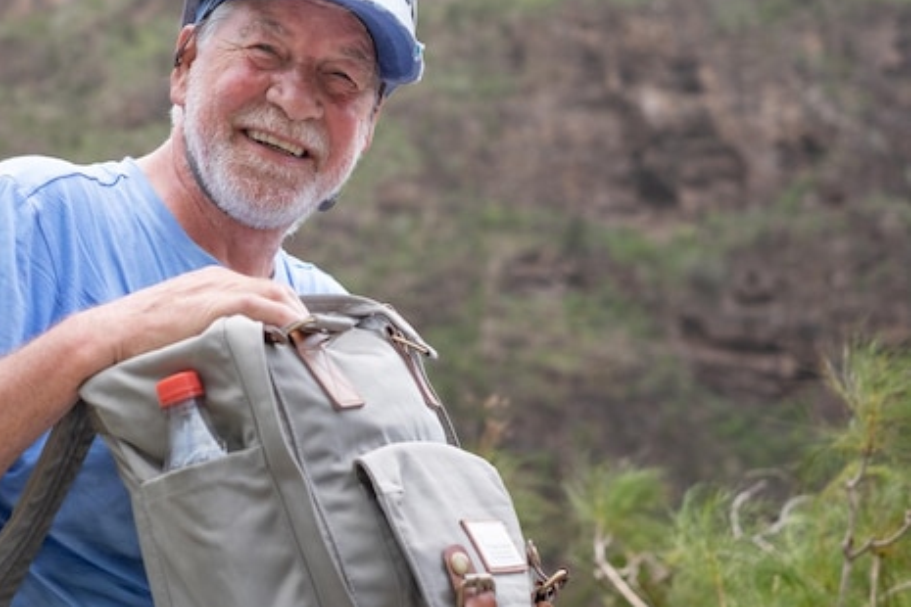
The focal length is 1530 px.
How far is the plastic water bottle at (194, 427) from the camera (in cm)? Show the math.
Opposite edges: (171, 374), (197, 464)
True size ≈ 7.5 cm
Size in pixels = sqrt((197 - 171)^2 + (464 - 374)^2) = 94 px
Depth = focal length * true size / size in pixels = 1530 * 7.5 / 94 = 122.1 cm
